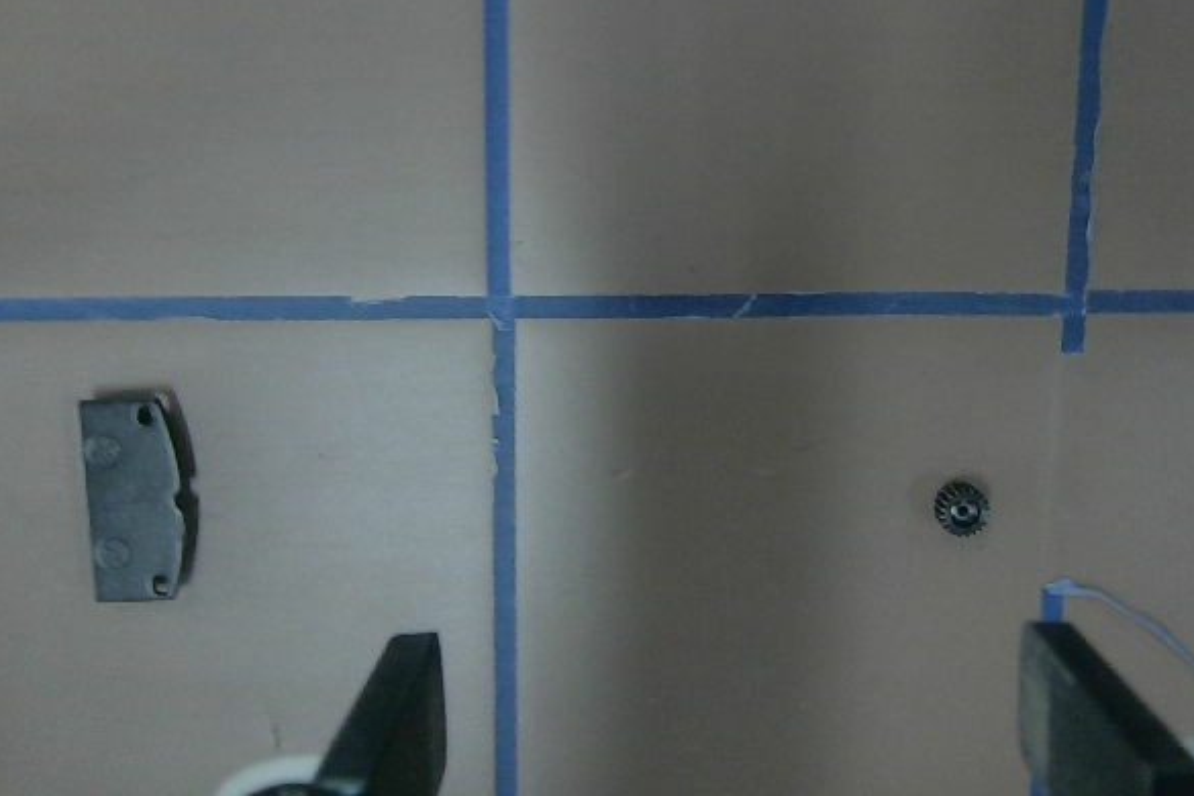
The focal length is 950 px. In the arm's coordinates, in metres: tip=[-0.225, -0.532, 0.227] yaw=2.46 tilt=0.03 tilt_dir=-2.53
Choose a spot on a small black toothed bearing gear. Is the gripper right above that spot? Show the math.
Small black toothed bearing gear: at (960, 501)
Going straight down, the gripper lands at: (679, 394)
Offset right in the picture ≈ 0.119 m
Offset up in the picture ≈ -0.047 m
Picture right, in the arm's axes = (cos(yaw), sin(yaw)) = (cos(2.46), sin(2.46)) = (-0.777, 0.630)
Picture up, in the arm's axes = (-sin(yaw), cos(yaw)) = (-0.630, -0.777)
Move = offset right × picture right + offset up × picture up = 0.119 × (-0.777, 0.630) + (-0.047) × (-0.630, -0.777) = (-0.063, 0.111) m
New position = tip + move = (-0.225, -0.532) + (-0.063, 0.111) = (-0.288, -0.421) m
Distance to move = √((-0.063)² + 0.111²) = 0.128 m
Lined up (within 0.02 m)? 0.128 ≥ 0.02, so no
